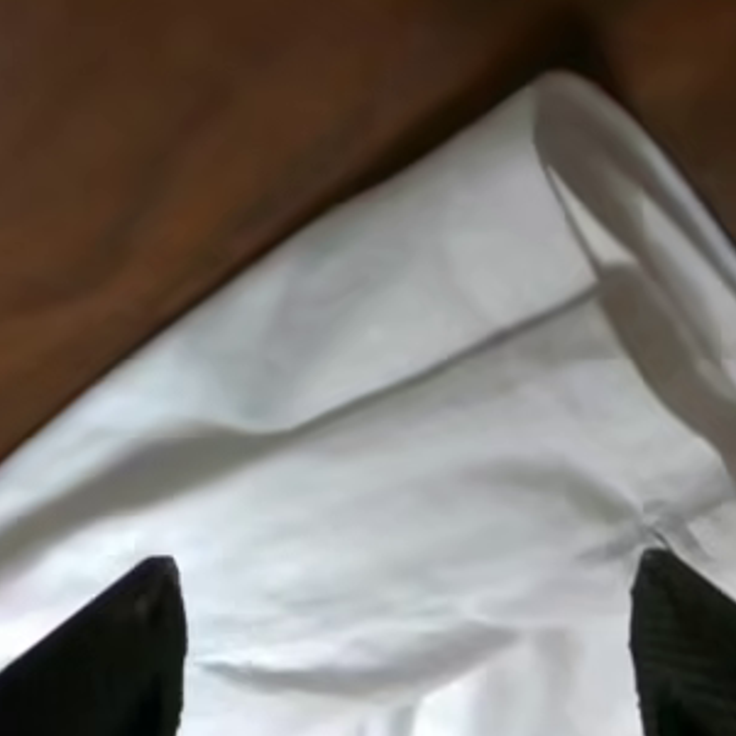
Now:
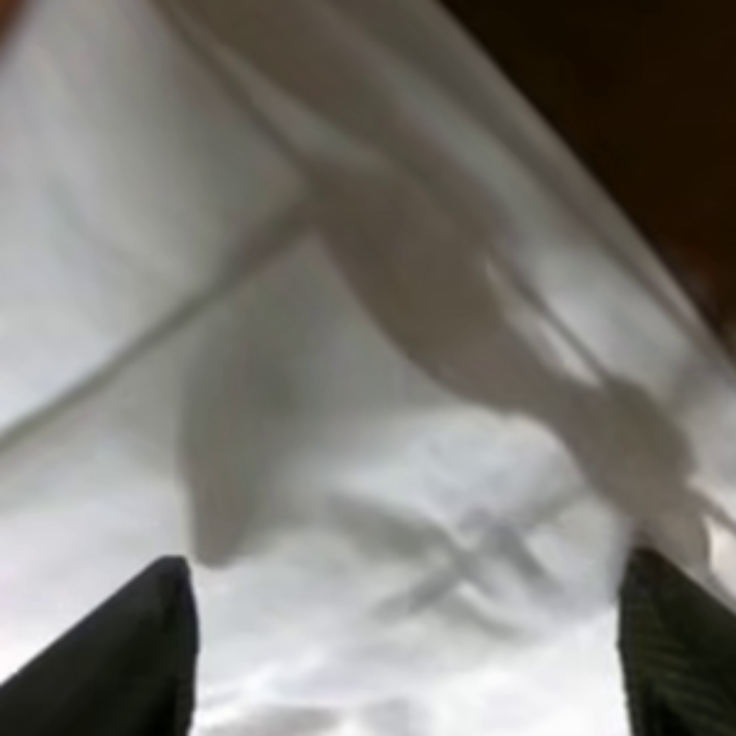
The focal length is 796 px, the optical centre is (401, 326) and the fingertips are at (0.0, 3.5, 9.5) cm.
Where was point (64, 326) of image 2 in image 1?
[416, 338]
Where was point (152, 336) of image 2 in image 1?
[472, 351]
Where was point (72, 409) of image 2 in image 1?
[408, 390]
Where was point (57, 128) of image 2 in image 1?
[454, 221]
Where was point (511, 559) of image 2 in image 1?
[677, 535]
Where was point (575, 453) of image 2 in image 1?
[729, 469]
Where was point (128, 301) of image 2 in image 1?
[461, 329]
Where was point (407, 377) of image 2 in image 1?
[635, 396]
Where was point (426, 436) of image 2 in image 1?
[637, 439]
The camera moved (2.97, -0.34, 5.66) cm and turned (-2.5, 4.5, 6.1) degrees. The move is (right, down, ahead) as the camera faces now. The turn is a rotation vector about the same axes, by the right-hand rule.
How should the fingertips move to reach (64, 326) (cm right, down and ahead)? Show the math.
In image 1: (416, 338)
Lens distortion: small
Corrected for the turn = (416, 338) rotated by (2.5, -4.5, -6.1) degrees = (353, 305)
Parallax in x = 353 - 64 = 289 px
Pixels from centre = 353 - 401 = -48 px
Depth = (focal length × move right - pixels from centre × move ahead) / parallax = (796 × 2.97 - (-48) × 5.66) / 289 = (2364.12 - (-271.68)) / 289 = 2635.8 / 289 = 9.1 cm
Right of the camera = (x - centre x) × depth / focal length = (64 - 401) × 9.1 / 796 = -3.9 cm
Down from the camera = (y - centre y) × depth / focal length = (326 - 326) × 9.1 / 796 = 0.0 cm
From the fingertips = (right, down, depth) - fingertips = (-3.9, 0.0, 9.1) - (0.0, 3.5, 9.5) = (-3.9, -3.5, -0.4) cm
Would closing now pinch that exact spot? no
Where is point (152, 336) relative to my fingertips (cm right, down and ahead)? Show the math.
In image 1: (472, 351)
Lens distortion: small
Corrected for the turn = (472, 351) rotated by (2.5, -4.5, -6.1) degrees = (410, 312)
Parallax in x = 410 - 152 = 258 px
Pixels from centre = 410 - 401 = 9 px
Depth = (focal length × move right - pixels from centre × move ahead) / parallax = (796 × 2.97 - 9 × 5.66) / 258 = (2364.12 - 50.94) / 258 = 2313.18 / 258 = 9.0 cm
Right of the camera = (x - centre x) × depth / focal length = (152 - 401) × 9.0 / 796 = -2.8 cm
Down from the camera = (y - centre y) × depth / focal length = (336 - 326) × 9.0 / 796 = 0.1 cm
From the fingertips = (right, down, depth) - fingertips = (-2.8, 0.1, 9.0) - (0.0, 3.5, 9.5) = (-2.8, -3.4, -0.5) cm
Would closing now pinch that exact spot? no
